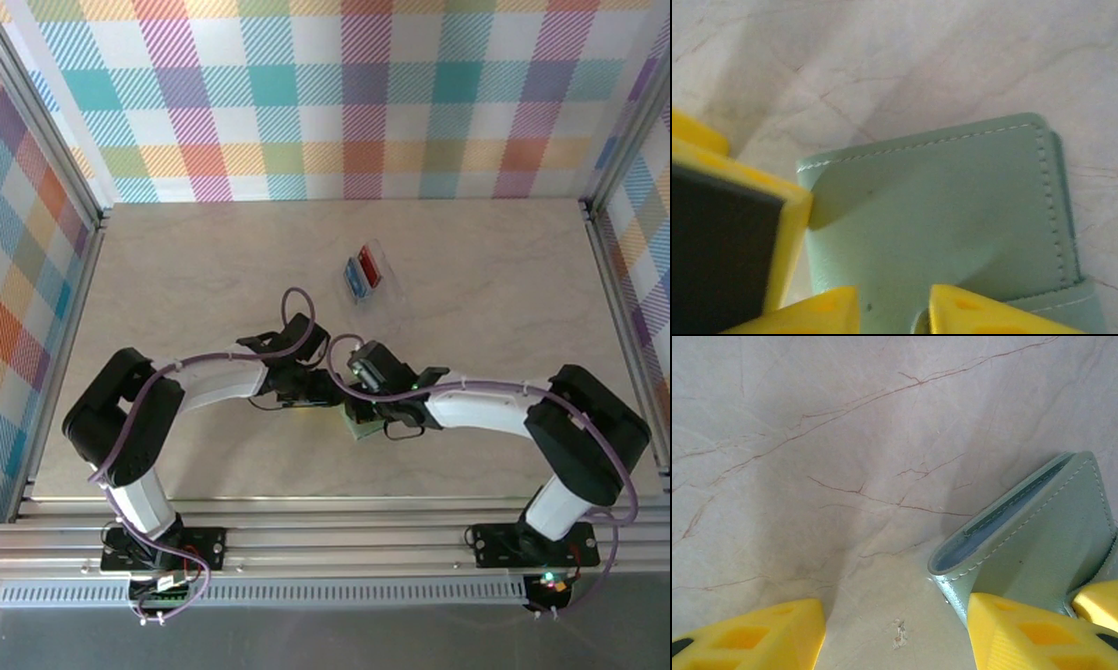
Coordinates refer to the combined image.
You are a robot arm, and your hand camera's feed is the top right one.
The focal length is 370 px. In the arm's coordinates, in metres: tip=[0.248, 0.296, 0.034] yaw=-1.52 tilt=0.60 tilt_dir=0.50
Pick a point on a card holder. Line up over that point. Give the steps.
Card holder: pixel (949, 202)
Spot straight below the gripper: (898, 300)
Offset right in the image ≈ 0.013 m
Offset up in the image ≈ 0.025 m
Image right, in the arm's axes = (cos(yaw), sin(yaw)) = (cos(-1.52), sin(-1.52)) = (0.051, -0.999)
Image up, in the arm's axes = (-sin(yaw), cos(yaw)) = (0.999, 0.051)
Move = offset right * image right + offset up * image up = 0.013 * (0.051, -0.999) + 0.025 * (0.999, 0.051) = (0.026, -0.012) m
New position = tip + move = (0.248, 0.296) + (0.026, -0.012) = (0.274, 0.284) m
Distance to move = sqrt(0.026^2 + (-0.012)^2) = 0.029 m
Already lined up (within 0.02 m)? 0.029 >= 0.02, so no
